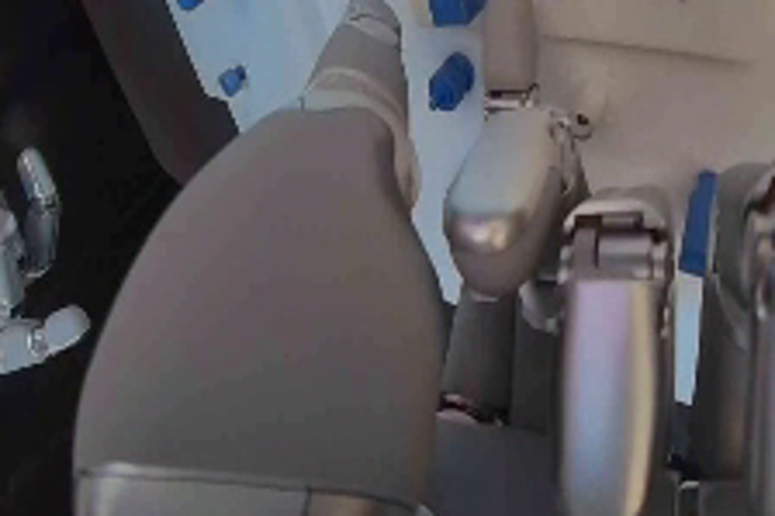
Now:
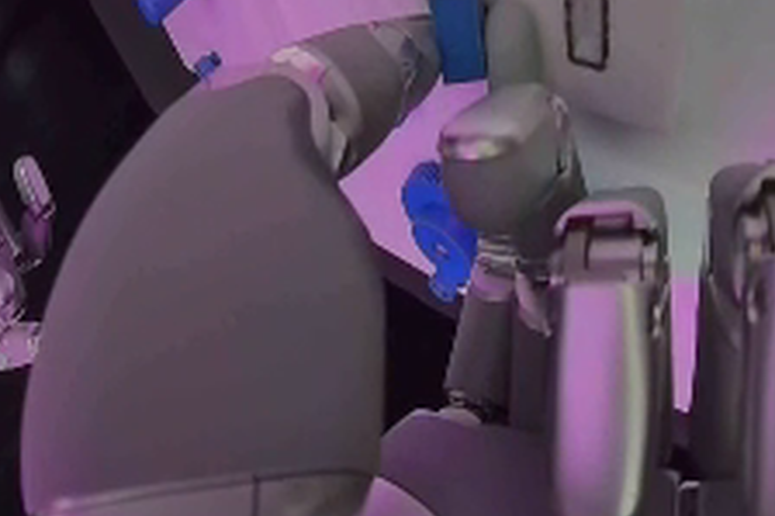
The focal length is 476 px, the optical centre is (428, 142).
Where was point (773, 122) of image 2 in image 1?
out of view
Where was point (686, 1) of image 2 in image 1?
out of view
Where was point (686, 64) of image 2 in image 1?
out of view
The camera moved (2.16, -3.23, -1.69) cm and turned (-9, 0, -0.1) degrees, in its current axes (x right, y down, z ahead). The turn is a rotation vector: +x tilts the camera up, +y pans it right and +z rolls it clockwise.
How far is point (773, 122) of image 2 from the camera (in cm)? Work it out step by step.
In image 1: out of view, so can't triangulate
Depth by eye ≈ 10.8 cm
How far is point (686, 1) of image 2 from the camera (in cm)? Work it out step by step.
In image 1: out of view, so can't triangulate
Depth by eye ≈ 10.1 cm
